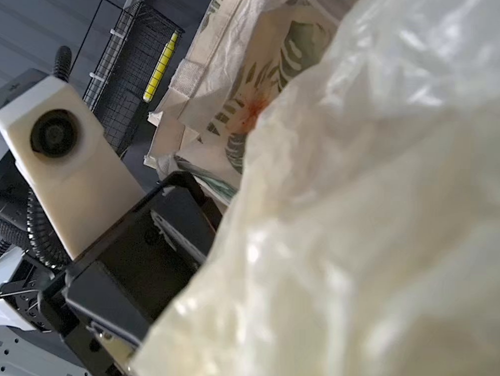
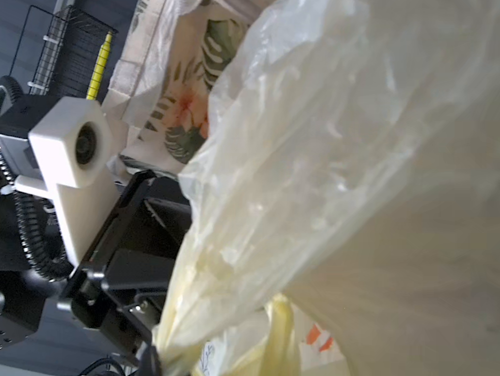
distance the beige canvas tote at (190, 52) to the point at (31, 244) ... 15.6 centimeters
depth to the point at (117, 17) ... 64.6 centimeters
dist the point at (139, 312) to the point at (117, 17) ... 65.7 centimeters
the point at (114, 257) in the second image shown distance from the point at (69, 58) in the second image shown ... 59.9 centimeters
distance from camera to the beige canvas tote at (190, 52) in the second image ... 22.8 centimeters
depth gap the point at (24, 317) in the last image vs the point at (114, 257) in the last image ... 7.7 centimeters
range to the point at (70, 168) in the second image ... 13.5 centimeters
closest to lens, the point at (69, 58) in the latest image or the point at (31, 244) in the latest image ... the point at (31, 244) in the latest image
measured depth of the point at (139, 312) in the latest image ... 16.8 centimeters
